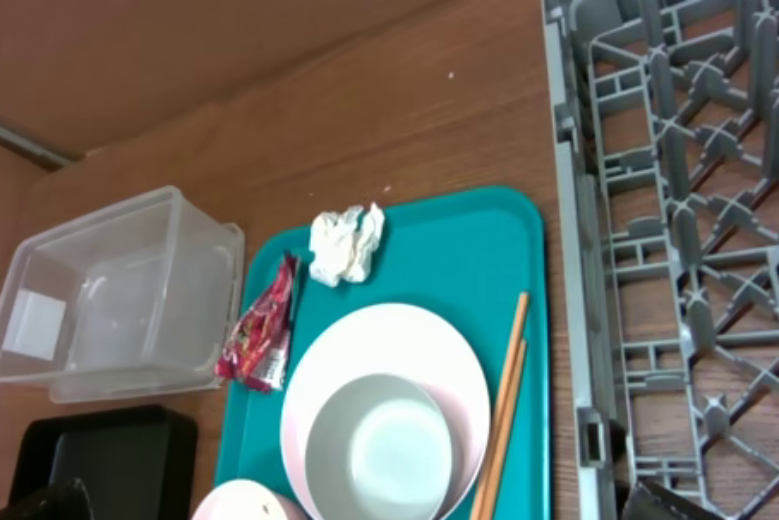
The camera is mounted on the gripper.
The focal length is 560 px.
<question>Which is more likely to get stuck when fed through a small hole, the white tissue or the bowl at (380, 457)?
[a] the white tissue
[b] the bowl</question>
<answer>b</answer>
<question>If a hook dragged the red wrapper horizontally until it lined up with the picture's centre, would it move right or left?
[a] right
[b] left</question>
<answer>a</answer>
<question>Measuring x from the photo's centre, increasing to the right, is the red wrapper's horizontal error negative or positive?
[a] positive
[b] negative</question>
<answer>b</answer>
<question>Would someone be mistaken to describe the white tissue as smaller than the bowl at (380, 457)?
[a] yes
[b] no</question>
<answer>b</answer>
